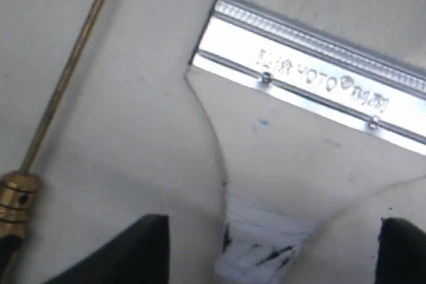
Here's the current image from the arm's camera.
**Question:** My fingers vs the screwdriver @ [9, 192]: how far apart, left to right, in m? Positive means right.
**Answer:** -0.090

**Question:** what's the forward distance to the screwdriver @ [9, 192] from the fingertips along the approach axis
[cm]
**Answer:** 3.0

